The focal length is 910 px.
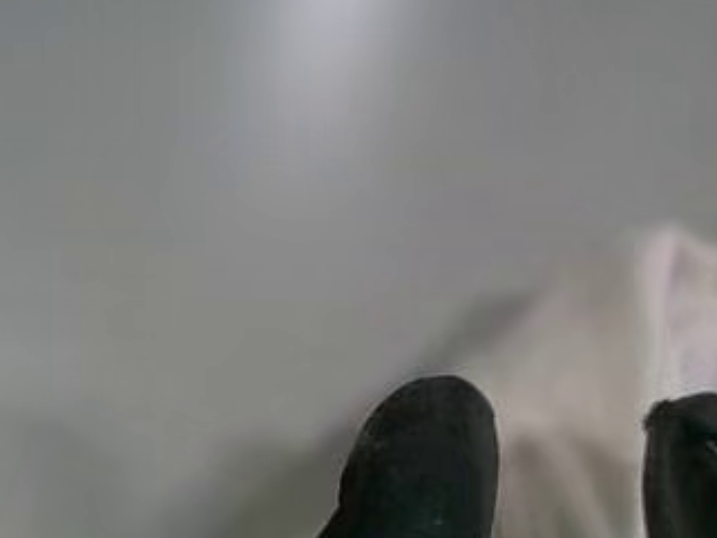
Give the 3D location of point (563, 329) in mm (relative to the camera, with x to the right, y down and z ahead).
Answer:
(35, 10, 154)

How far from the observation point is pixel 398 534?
0.219 ft

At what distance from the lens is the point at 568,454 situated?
127mm

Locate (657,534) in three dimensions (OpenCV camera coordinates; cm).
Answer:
(2.8, 2.5, 8.2)

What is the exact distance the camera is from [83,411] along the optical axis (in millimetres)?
142

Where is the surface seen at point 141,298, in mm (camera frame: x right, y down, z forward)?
(-36, 5, 163)

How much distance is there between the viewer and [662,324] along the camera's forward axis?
155 millimetres

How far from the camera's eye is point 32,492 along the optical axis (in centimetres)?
12.9

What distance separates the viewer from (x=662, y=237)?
0.17m

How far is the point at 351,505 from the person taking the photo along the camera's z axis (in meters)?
0.07

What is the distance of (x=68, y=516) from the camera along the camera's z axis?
128 millimetres

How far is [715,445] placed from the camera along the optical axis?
0.08 m
